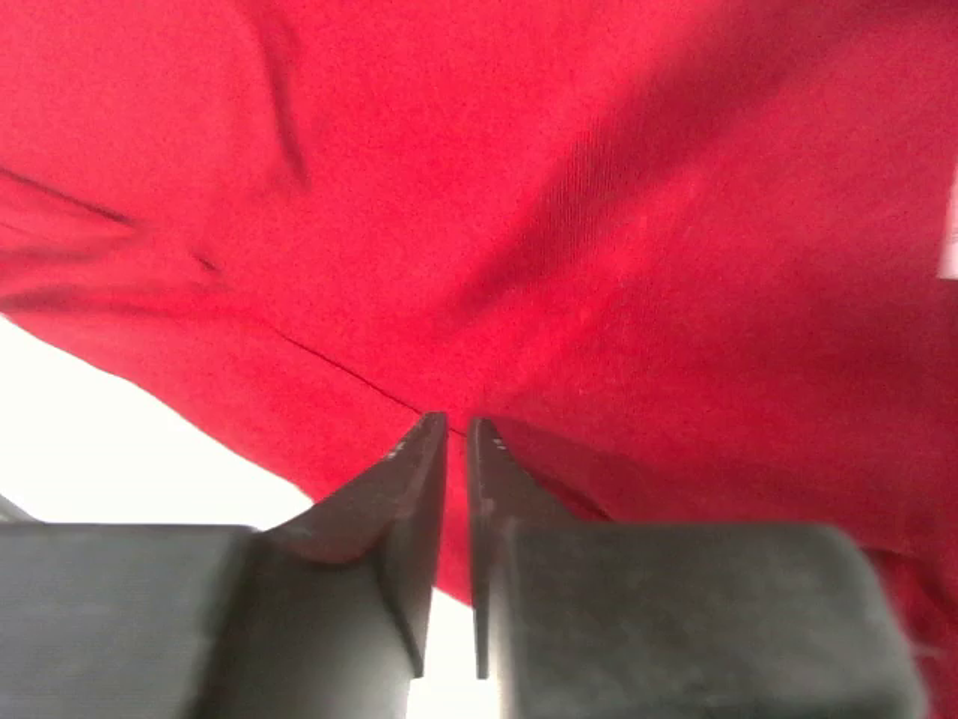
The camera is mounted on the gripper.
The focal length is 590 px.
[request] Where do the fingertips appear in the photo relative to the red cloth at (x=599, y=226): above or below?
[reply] below
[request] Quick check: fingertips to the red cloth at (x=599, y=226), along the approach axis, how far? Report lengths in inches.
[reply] 1.2 inches
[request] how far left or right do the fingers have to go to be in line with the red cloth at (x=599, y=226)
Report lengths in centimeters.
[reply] right by 3.4 centimeters
